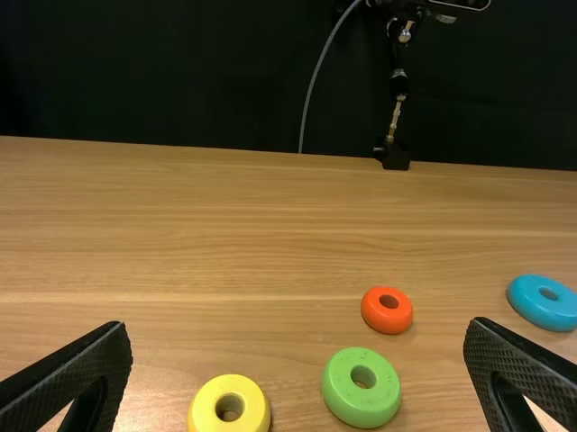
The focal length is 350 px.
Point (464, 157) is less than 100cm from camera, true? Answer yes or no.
yes

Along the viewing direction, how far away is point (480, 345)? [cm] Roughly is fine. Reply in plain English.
Seen from the camera, point (480, 345) lies at a depth of 8cm.

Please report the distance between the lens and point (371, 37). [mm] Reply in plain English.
In camera coordinates, point (371, 37) has a depth of 623mm.

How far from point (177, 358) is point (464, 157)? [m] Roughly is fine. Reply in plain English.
The segment joining point (464, 157) and point (177, 358) has a length of 0.73m.

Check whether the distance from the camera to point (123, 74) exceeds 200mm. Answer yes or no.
yes

